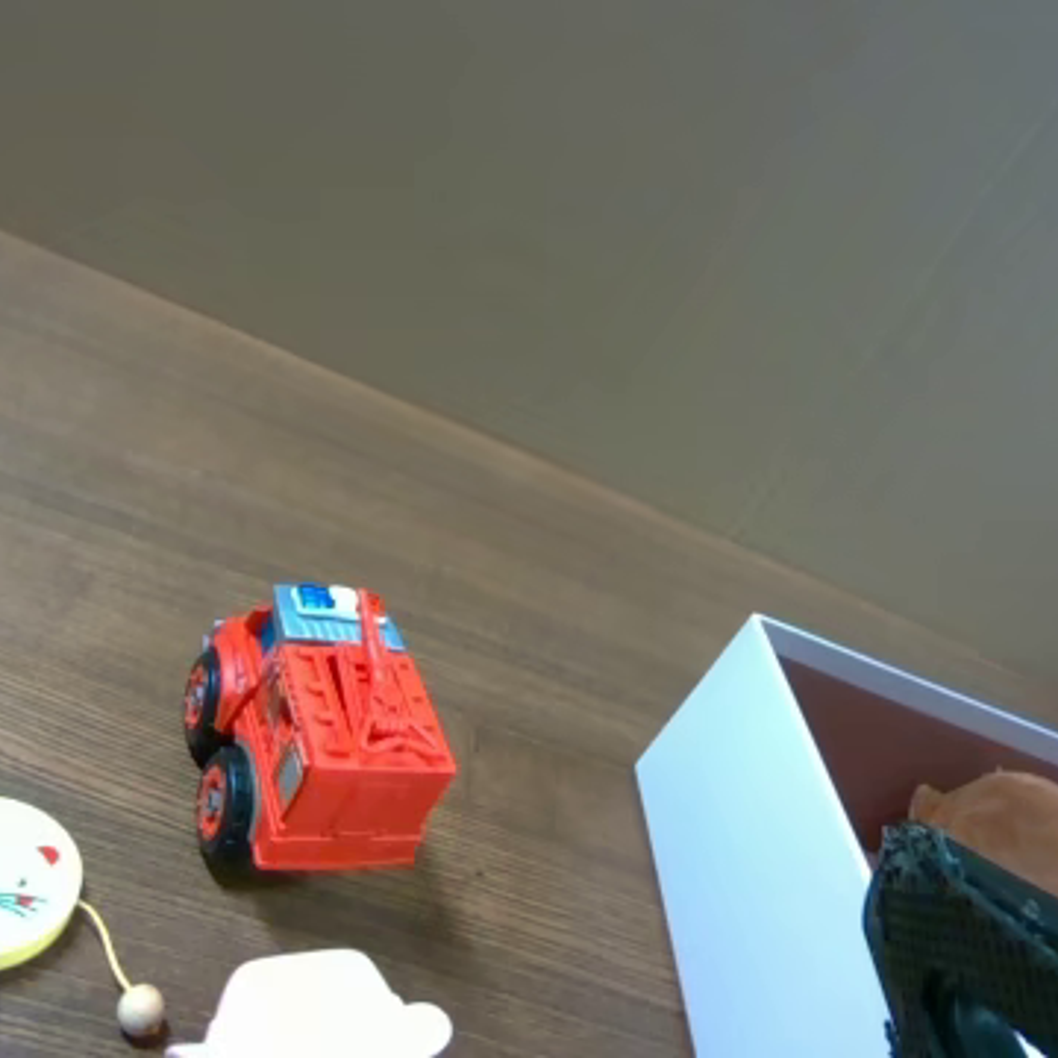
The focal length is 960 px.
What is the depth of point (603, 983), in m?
0.313
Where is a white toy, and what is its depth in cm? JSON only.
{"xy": [307, 1003], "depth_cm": 21.9}
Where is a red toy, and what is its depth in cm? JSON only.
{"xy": [312, 724], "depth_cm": 25.9}
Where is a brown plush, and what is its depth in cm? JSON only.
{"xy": [1024, 821], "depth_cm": 35.3}
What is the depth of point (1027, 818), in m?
0.353
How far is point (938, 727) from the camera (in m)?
0.389
